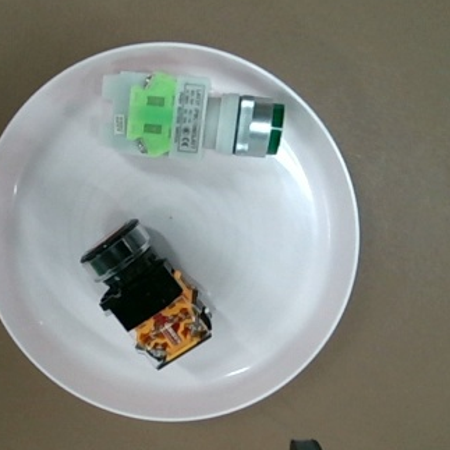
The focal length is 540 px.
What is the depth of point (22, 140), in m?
0.26
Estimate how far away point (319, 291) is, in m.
0.27
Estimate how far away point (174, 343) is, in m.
0.26
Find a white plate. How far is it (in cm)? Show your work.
Location: (261, 230)
Opposite edges: (168, 43), (168, 420)
Span in the image = 420 - 43 = 377 px
True span ~ 18.5 cm
Depth = focal length * true span / span in the image = 540 * 18.5 / 377 = 26.5 cm
